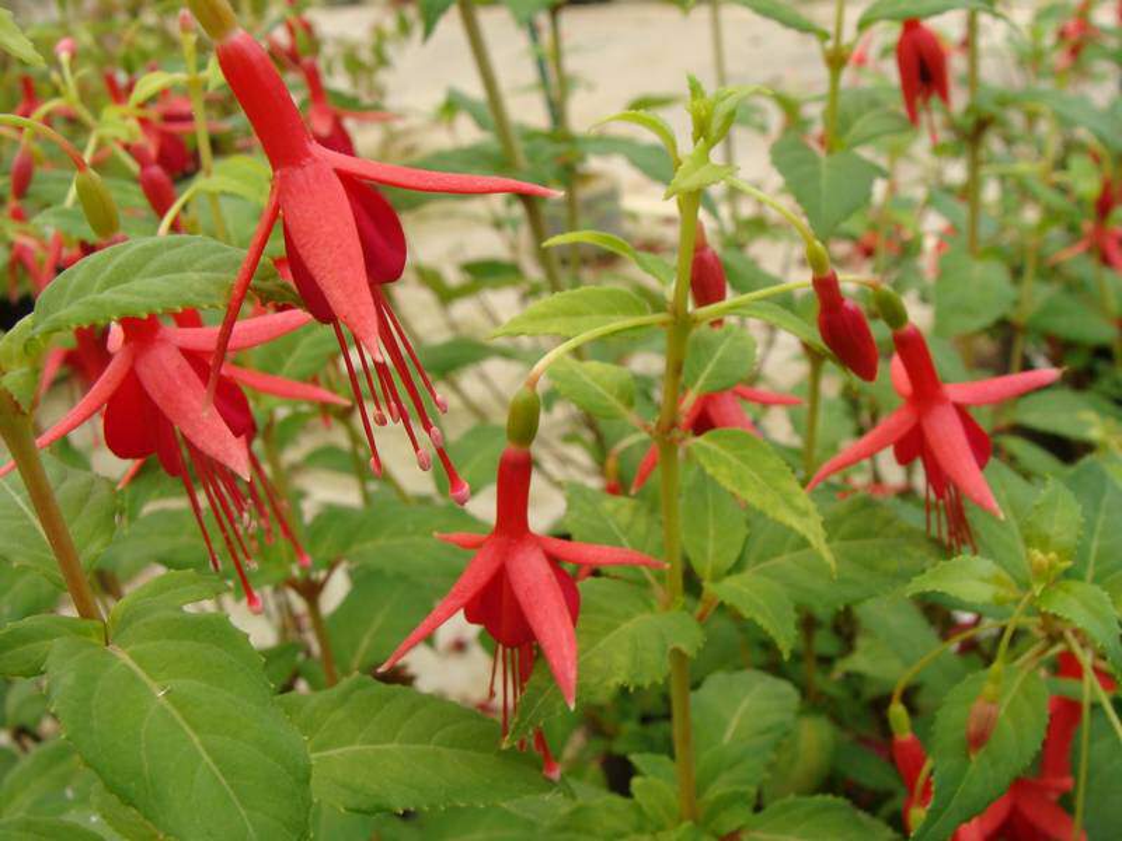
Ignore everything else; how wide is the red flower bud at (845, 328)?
0.009 m
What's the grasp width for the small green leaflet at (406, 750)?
0.023 m
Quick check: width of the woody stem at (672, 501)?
0.003 m
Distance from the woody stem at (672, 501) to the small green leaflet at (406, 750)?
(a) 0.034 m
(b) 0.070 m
b
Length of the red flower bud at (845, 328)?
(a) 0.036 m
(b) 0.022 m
b
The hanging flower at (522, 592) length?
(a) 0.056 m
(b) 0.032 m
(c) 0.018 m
a
